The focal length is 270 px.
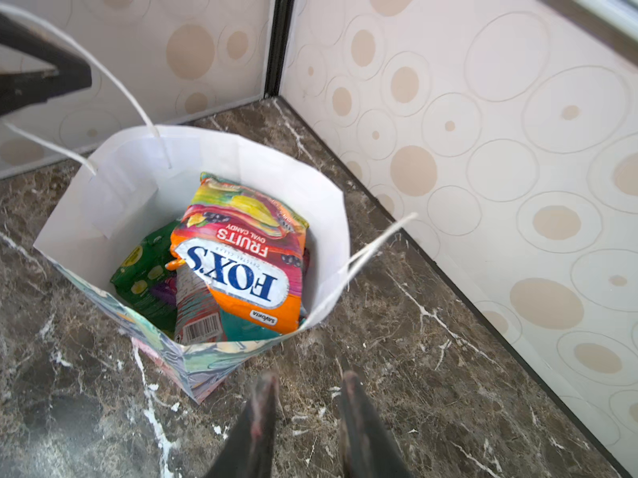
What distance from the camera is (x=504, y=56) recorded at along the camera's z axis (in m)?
0.393

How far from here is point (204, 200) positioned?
245mm

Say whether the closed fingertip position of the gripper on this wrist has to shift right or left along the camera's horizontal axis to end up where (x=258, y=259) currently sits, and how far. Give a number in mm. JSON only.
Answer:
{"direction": "left", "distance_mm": 47}

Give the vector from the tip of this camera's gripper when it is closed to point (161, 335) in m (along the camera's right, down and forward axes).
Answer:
(-0.089, 0.004, 0.061)

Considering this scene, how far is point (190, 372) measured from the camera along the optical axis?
195mm

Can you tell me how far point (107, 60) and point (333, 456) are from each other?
70.3 centimetres

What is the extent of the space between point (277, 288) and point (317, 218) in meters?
0.088

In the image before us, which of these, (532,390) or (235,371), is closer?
(235,371)

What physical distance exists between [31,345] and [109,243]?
25.6 cm

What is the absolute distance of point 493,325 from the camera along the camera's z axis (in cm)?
59.9

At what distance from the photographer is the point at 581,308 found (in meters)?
0.473

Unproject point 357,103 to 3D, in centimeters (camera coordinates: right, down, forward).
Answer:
(8.2, -28.1, 59.5)

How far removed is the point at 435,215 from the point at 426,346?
25.4 cm

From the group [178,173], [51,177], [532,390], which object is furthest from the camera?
[532,390]

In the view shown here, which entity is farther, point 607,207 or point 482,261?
point 482,261

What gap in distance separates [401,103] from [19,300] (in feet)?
2.238

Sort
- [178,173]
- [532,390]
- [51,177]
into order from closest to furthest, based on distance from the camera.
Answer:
[178,173], [51,177], [532,390]

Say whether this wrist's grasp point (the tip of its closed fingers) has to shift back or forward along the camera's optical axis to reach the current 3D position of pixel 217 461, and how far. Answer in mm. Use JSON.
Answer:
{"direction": "back", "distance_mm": 35}

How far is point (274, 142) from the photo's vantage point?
2.066 ft

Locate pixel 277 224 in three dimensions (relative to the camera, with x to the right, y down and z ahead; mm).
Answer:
(-41, -13, 263)

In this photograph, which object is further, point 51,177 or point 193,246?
point 51,177

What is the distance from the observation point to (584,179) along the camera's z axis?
1.297 ft

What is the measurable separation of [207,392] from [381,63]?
59.5cm

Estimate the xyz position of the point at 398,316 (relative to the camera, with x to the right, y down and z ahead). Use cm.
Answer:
(14.9, 13.8, 51.7)

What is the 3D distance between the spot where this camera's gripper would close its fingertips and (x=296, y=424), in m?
0.354

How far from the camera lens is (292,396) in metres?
0.400

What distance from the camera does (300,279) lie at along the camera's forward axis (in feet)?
0.796
